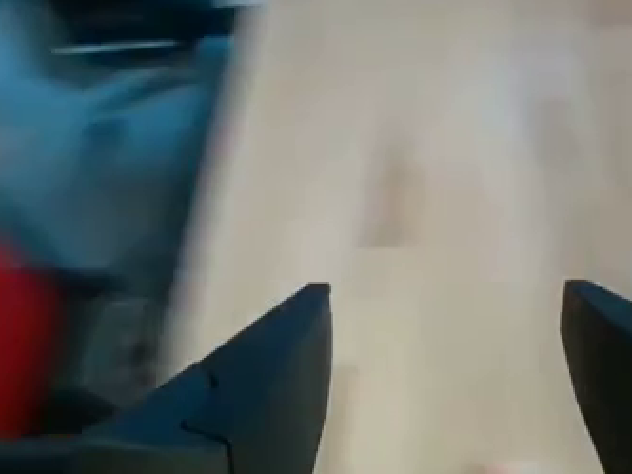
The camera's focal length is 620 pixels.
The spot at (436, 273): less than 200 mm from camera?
no
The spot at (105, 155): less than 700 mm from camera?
no
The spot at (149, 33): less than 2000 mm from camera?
yes
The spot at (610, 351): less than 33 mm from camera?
no
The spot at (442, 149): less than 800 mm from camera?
yes
